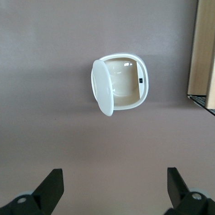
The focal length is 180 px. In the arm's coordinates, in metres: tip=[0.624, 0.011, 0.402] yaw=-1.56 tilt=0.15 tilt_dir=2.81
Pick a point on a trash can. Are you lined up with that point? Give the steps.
Trash can: pixel (122, 85)
Going straight down, the gripper lands at: (131, 88)
Offset right in the picture ~ -0.029 m
Offset up in the picture ~ 0.011 m
Picture right, in the arm's axes = (cos(yaw), sin(yaw)) = (cos(-1.56), sin(-1.56)) = (0.011, -1.000)
Picture up, in the arm's axes = (-sin(yaw), cos(yaw)) = (1.000, 0.011)
Move = offset right * picture right + offset up * picture up = -0.029 * (0.011, -1.000) + 0.011 * (1.000, 0.011) = (0.011, 0.029) m
New position = tip + move = (0.624, 0.011) + (0.011, 0.029) = (0.635, 0.040) m
Distance to move = sqrt(0.011**2 + 0.029**2) = 0.031 m
Lined up (within 0.02 m)? 0.031 >= 0.02, so no
